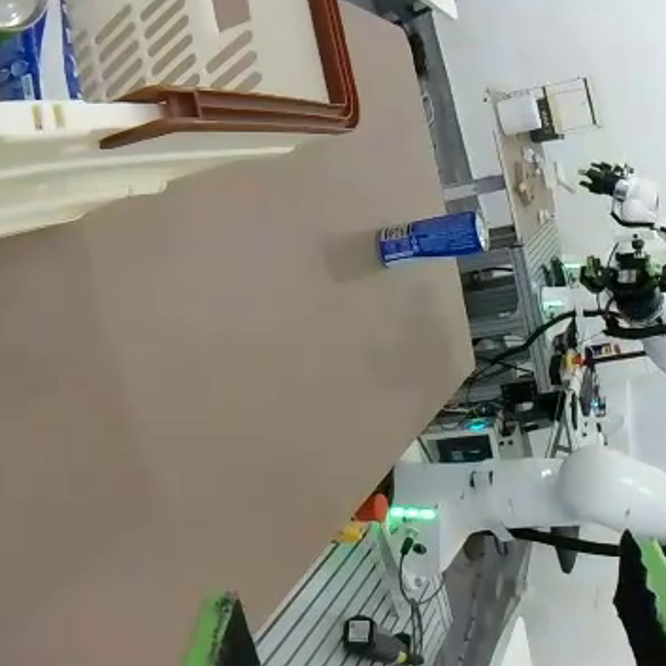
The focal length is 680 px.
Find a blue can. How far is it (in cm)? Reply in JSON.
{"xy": [451, 234], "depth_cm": 81.3}
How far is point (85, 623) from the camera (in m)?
0.370
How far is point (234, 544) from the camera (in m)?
0.520
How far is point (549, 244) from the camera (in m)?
3.170
